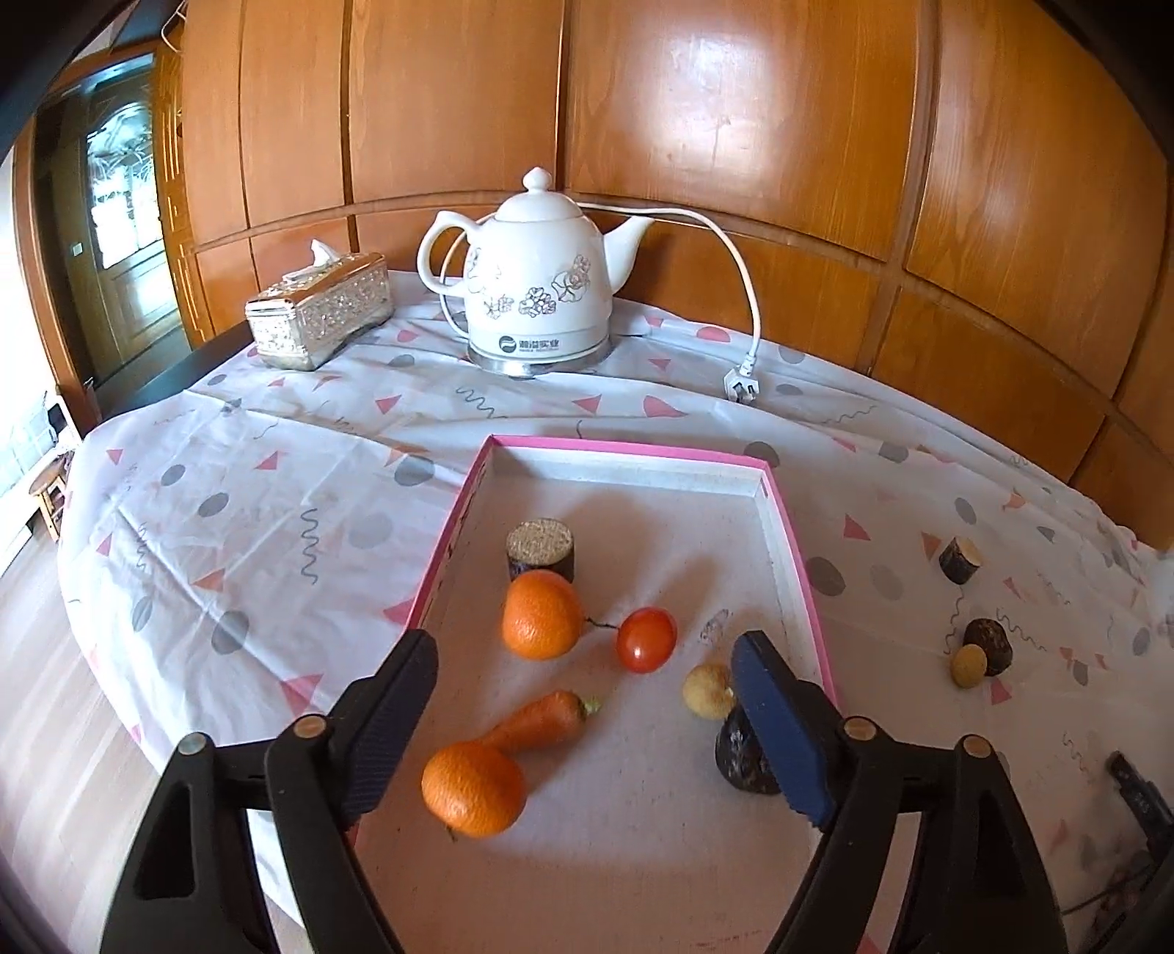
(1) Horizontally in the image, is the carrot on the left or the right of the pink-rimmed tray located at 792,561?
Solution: left
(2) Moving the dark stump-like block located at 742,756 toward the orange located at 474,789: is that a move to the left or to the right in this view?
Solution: left
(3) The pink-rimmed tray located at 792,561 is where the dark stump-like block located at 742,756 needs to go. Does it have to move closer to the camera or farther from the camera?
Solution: farther
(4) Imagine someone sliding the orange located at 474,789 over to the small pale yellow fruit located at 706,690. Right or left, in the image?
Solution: right
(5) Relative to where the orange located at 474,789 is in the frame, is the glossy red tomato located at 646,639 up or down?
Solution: up
